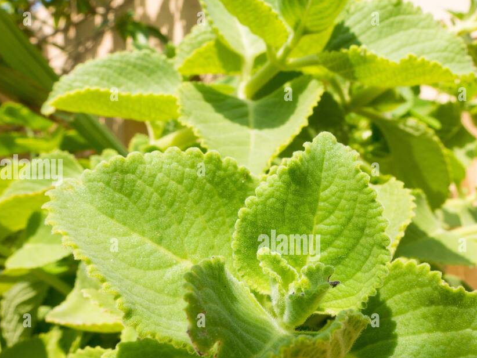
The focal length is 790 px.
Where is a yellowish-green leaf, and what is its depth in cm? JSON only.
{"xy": [119, 87], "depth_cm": 31.3}
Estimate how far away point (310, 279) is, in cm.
23.3
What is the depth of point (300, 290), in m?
0.23
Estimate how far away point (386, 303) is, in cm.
25.4
